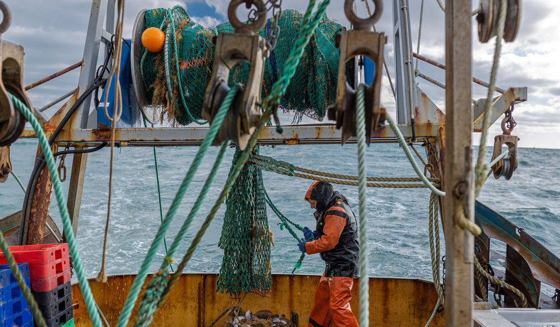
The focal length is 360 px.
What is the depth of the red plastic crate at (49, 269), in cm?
247.3
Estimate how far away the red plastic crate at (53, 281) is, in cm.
247.7
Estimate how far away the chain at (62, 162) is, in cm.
363.7
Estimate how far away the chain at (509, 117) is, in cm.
338.9
